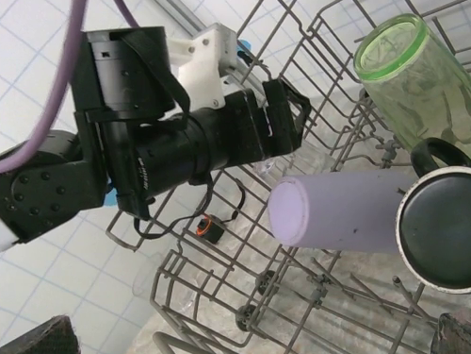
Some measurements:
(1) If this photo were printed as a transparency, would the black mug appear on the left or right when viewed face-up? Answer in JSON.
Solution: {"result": "right"}
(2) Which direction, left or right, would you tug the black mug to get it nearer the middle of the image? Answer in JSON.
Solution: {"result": "left"}
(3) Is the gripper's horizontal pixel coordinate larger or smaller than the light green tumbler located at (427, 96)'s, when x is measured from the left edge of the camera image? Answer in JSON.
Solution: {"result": "smaller"}
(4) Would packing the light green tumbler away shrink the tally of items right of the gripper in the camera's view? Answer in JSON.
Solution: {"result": "yes"}
